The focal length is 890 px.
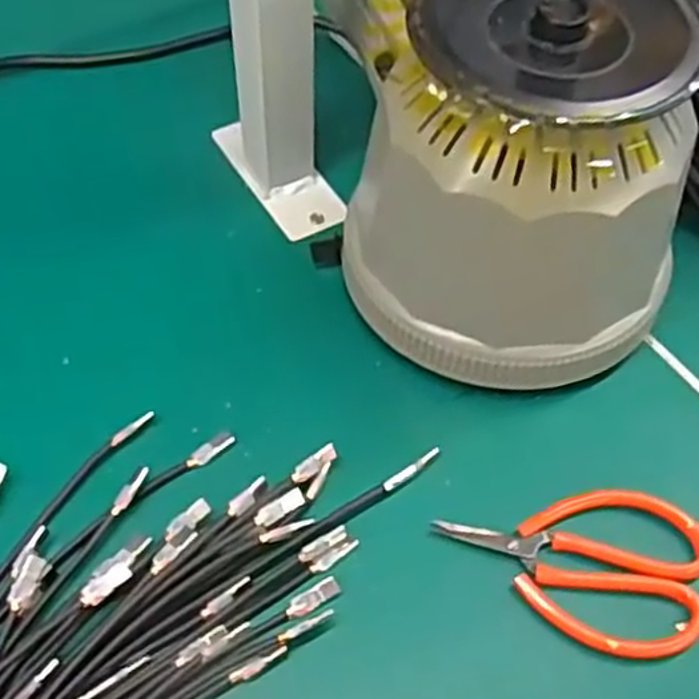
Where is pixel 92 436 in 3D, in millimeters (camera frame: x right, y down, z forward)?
(-121, 42, 419)

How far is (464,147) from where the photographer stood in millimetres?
367

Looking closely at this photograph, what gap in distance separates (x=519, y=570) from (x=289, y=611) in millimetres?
100

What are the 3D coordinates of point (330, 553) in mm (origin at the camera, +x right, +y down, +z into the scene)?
(-8, 88, 378)

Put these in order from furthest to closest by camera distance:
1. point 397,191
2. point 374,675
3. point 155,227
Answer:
point 155,227, point 397,191, point 374,675

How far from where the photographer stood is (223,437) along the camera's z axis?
0.41 m

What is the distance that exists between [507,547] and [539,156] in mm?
163

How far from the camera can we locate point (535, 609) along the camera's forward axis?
367 mm

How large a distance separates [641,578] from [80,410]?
0.881 feet

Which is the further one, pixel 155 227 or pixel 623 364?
pixel 155 227

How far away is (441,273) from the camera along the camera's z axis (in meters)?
0.40

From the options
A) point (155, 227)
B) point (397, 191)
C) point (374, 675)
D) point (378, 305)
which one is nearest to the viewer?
point (374, 675)

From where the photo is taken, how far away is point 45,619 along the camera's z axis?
35.6 centimetres

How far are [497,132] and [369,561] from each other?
7.19 inches

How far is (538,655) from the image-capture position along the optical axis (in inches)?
14.01

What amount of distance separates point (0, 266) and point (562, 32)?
30.4 centimetres

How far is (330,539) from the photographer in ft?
1.24

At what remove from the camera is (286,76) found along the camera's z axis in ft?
1.49

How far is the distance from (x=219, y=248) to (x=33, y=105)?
16.4cm

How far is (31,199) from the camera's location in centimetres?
51.1

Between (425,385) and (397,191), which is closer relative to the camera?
(397,191)

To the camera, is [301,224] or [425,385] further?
[301,224]

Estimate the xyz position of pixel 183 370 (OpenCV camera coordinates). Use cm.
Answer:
(-8.3, 1.2, 44.4)
